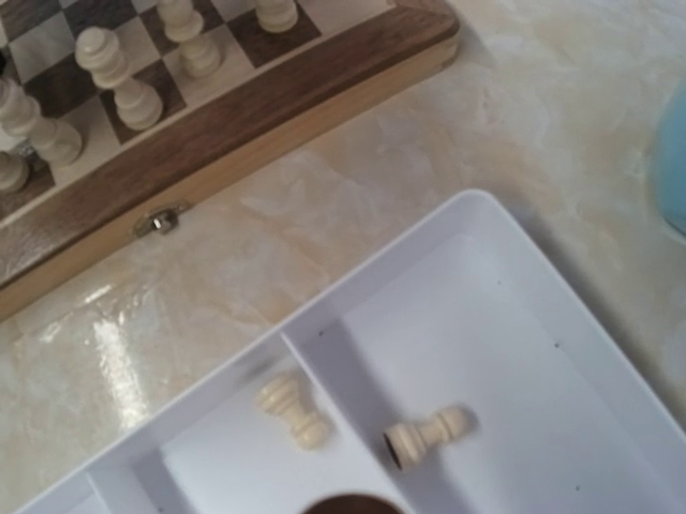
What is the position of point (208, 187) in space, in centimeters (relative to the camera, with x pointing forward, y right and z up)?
(21.6, -5.2, 2.8)

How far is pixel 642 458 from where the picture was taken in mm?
177

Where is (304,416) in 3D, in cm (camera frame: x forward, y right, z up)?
(18.6, -1.1, -5.5)

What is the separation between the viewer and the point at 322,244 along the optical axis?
213 millimetres

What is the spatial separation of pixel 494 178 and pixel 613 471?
0.397 feet

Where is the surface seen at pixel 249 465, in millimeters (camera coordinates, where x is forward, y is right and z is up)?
(188, -32, -75)

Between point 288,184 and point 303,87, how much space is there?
40 mm

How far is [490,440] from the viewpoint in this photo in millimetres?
184

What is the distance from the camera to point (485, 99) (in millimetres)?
226

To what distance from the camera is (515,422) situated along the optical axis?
185 millimetres

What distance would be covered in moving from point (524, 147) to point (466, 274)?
0.06 metres

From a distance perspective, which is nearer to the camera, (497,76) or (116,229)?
(116,229)

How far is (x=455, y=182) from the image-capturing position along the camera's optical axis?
216 millimetres

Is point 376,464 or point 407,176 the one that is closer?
point 376,464

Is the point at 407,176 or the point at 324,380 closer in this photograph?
the point at 324,380

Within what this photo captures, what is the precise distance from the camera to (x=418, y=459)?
0.17 meters

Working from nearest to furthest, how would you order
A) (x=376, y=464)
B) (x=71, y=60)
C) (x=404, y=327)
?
(x=376, y=464), (x=404, y=327), (x=71, y=60)

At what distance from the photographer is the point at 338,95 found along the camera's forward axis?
0.21 metres

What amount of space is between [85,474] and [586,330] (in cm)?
17.0

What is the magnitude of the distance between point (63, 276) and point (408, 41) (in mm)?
170

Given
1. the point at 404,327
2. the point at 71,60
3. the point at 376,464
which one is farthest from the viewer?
the point at 71,60

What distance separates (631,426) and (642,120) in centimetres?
13.1

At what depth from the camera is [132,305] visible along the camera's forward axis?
212 millimetres
